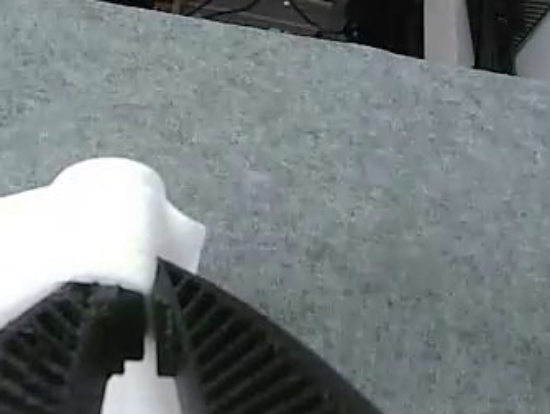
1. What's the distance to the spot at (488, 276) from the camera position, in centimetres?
Its depth is about 40.5cm.
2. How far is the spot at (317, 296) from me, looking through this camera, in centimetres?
39.1cm from the camera.
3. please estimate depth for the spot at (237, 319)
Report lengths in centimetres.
Maybe 11.6cm.
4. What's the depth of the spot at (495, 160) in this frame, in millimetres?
Estimated at 433mm.
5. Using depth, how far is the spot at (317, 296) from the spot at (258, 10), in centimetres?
Around 86.5cm.
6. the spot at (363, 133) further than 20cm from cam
yes
